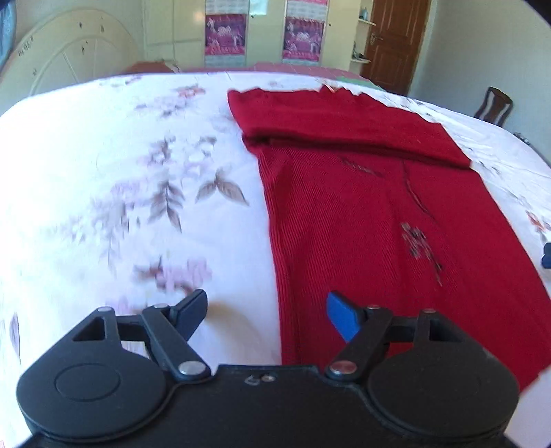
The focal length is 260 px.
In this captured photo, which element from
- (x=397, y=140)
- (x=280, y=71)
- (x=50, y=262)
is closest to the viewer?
(x=50, y=262)

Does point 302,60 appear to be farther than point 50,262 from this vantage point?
Yes

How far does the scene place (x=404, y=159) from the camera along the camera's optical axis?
29.2 centimetres

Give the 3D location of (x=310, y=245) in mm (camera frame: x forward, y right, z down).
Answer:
(186, 30, 8)

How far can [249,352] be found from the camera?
0.439 ft

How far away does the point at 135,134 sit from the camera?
11.18 inches

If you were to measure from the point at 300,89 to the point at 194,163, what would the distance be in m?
0.289

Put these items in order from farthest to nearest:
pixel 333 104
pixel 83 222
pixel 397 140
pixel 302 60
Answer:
pixel 302 60 → pixel 333 104 → pixel 397 140 → pixel 83 222

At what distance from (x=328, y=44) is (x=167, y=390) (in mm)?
2732

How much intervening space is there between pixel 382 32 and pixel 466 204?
10.390 ft

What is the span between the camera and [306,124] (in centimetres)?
30.8

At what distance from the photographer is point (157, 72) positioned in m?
1.290

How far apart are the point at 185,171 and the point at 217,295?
0.136m

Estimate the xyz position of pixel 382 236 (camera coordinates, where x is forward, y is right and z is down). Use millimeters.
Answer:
(192, 90, 2)

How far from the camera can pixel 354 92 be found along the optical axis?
46.5 cm

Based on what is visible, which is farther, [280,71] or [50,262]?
[280,71]

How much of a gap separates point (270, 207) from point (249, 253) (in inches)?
1.93

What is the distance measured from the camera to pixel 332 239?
19.0cm

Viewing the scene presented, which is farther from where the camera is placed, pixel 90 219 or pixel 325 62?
pixel 325 62

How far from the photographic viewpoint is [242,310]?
148 mm

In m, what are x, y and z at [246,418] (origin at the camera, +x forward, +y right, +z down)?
(0.046, -0.005, 0.040)

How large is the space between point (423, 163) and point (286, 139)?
188mm

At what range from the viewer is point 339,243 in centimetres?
18.7
